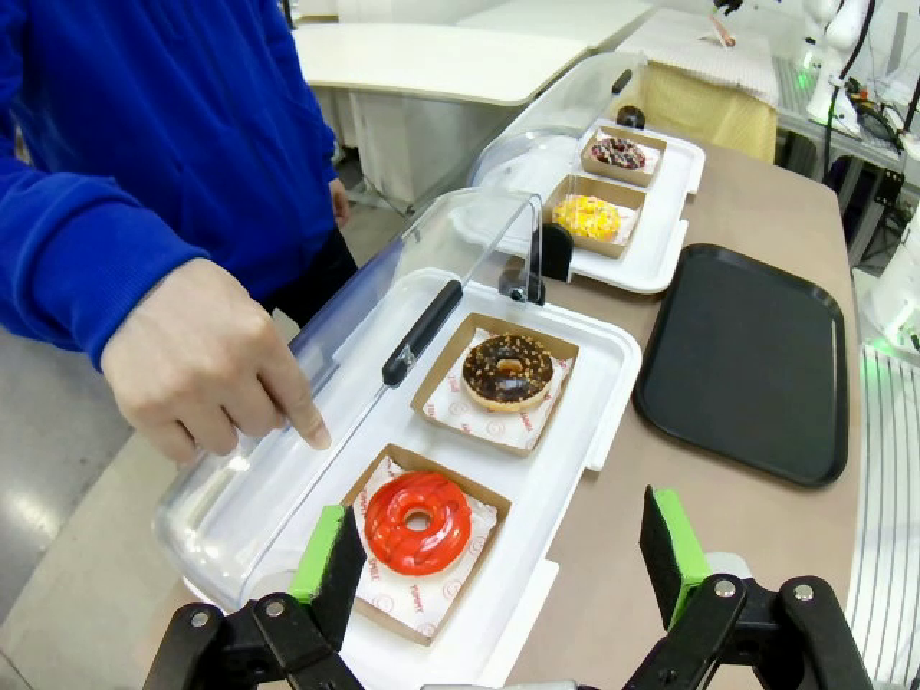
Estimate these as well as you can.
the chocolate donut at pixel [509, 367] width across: 9.1cm
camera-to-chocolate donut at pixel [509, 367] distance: 53.4cm
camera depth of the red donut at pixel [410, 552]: 39.9cm
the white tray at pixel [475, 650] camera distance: 37.5cm
